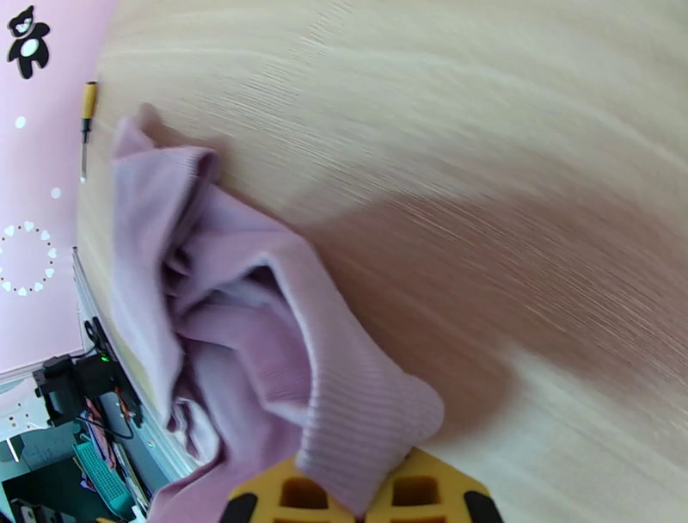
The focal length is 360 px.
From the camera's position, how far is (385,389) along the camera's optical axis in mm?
84

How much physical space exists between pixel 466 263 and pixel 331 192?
0.198 feet

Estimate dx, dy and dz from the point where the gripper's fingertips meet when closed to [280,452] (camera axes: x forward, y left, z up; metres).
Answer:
(0.097, 0.047, -0.056)

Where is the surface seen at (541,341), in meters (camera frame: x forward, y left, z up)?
(0.102, -0.058, -0.022)

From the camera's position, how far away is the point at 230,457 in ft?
0.75

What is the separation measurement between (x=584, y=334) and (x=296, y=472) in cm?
9.0

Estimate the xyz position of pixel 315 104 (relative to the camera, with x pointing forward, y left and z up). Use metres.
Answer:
(0.138, 0.018, 0.069)

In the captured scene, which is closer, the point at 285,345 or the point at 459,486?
the point at 459,486

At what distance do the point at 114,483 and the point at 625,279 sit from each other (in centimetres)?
135.0

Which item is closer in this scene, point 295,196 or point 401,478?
point 401,478

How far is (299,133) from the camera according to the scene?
146 mm

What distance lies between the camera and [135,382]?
1.240ft

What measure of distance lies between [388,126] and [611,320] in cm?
9.9

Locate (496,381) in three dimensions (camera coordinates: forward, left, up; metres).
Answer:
(0.113, -0.048, -0.038)

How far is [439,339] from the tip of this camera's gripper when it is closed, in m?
0.05

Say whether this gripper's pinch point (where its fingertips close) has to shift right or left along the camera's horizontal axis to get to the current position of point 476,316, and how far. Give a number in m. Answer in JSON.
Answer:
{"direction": "right", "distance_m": 0.037}

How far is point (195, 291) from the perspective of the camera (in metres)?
0.19

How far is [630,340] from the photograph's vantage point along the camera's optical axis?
0.08 meters

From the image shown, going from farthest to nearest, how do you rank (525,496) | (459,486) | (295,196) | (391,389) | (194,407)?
1. (194,407)
2. (295,196)
3. (525,496)
4. (391,389)
5. (459,486)

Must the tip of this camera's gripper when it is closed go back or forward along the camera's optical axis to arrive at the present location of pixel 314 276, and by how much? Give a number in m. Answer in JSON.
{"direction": "forward", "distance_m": 0.040}

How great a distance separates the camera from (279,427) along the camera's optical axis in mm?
185

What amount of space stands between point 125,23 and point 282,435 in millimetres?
481

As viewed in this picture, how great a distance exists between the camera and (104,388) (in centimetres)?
40.2

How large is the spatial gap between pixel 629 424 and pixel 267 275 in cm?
16.0

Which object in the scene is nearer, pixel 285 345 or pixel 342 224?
pixel 342 224

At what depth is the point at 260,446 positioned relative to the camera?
7.81 inches

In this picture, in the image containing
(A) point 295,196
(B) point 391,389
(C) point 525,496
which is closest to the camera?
(B) point 391,389
